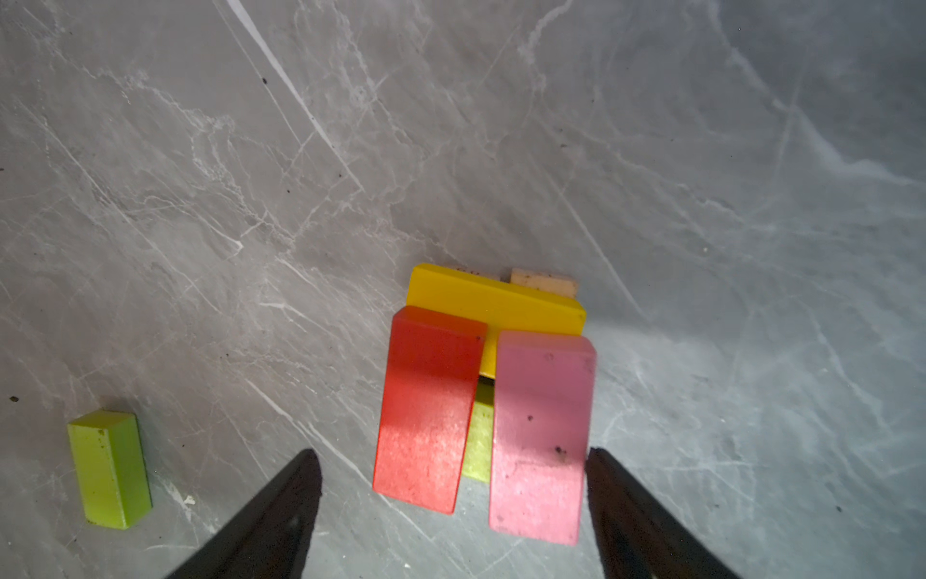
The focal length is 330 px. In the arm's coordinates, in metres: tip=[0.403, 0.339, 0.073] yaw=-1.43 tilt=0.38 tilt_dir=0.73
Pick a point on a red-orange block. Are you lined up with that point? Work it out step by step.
Red-orange block: pixel (428, 406)
Going straight down, the gripper lands at: (456, 443)
Error right in the image ≈ -0.008 m
Error up in the image ≈ 0.011 m
Image right, in the arm's axes = (cos(yaw), sin(yaw)) = (cos(-1.43), sin(-1.43)) = (0.140, -0.990)
Image up, in the arm's axes = (-sin(yaw), cos(yaw)) = (0.990, 0.140)
Move = error right × image right + error up × image up = -0.008 × (0.140, -0.990) + 0.011 × (0.990, 0.140) = (0.010, 0.009) m
Goal = tip + move = (0.403, 0.339) + (0.010, 0.009) = (0.413, 0.348) m
Distance to move = √(0.010² + 0.009²) = 0.013 m
Lined up (within 0.02 m)? 0.013 < 0.02, so yes
